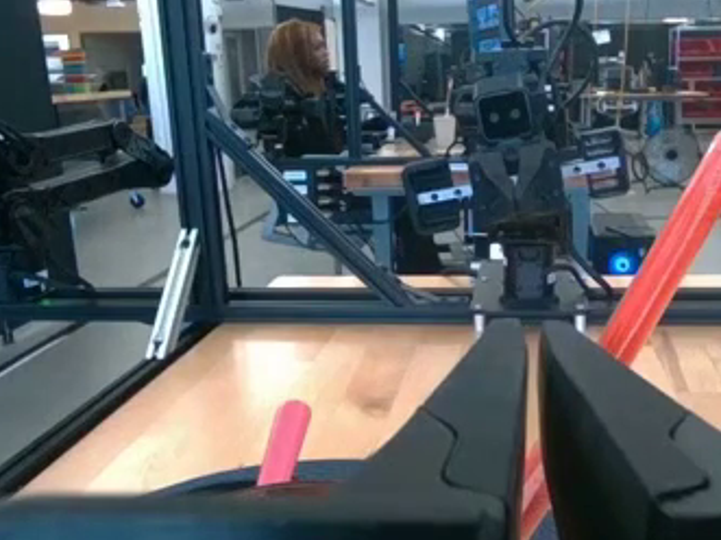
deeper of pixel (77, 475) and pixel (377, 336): pixel (377, 336)
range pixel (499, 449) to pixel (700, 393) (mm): 589
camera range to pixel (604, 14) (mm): 4190
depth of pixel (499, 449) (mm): 66
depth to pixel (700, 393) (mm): 576
